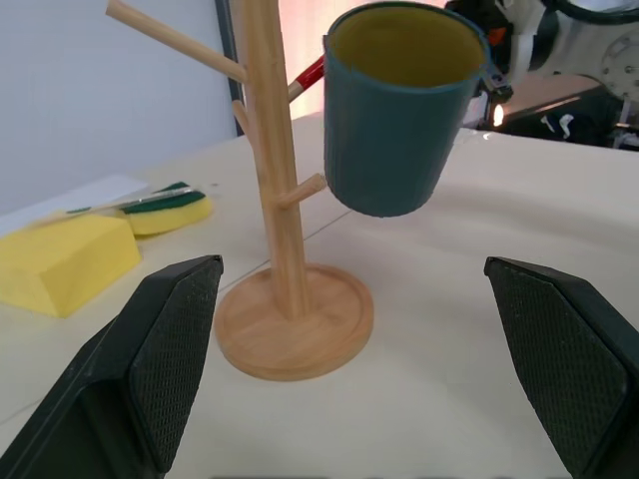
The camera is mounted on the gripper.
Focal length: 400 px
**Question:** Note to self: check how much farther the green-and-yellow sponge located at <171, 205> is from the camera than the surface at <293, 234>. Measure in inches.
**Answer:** About 7.4 inches

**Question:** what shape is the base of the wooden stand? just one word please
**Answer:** round

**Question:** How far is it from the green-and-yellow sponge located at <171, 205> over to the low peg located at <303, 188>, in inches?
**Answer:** About 11.4 inches

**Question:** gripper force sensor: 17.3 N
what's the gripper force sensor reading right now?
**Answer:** the gripper force sensor reads 17.3 N.

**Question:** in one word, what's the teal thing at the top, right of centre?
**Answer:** cup

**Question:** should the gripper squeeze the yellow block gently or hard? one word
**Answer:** gently

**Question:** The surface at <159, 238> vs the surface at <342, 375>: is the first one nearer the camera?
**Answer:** No

